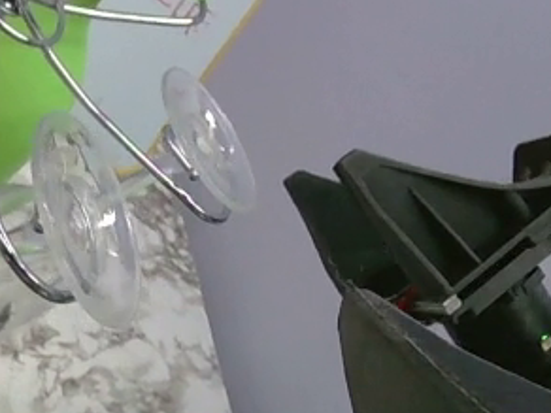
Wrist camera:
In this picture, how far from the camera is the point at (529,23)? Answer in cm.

87.5

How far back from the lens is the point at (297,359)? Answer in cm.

94.7

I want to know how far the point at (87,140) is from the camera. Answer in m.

0.225

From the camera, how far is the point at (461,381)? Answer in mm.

99

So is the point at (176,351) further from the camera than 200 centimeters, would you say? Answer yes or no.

no

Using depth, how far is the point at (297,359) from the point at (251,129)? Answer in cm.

31.4

